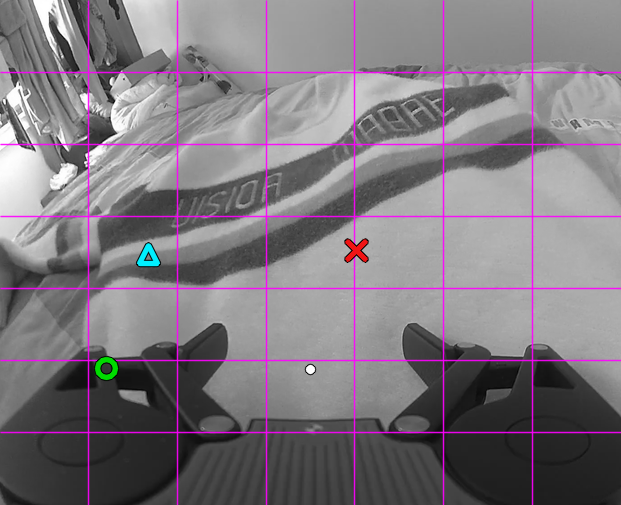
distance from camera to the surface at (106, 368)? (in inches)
Its depth is about 2.8 inches.
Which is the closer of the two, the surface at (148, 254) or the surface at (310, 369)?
It looks like the surface at (310, 369) is nearer.
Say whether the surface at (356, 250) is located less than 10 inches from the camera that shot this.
yes
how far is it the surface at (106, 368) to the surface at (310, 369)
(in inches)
About 4.7 inches apart.
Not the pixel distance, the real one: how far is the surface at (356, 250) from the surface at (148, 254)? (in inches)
I get 8.2 inches.
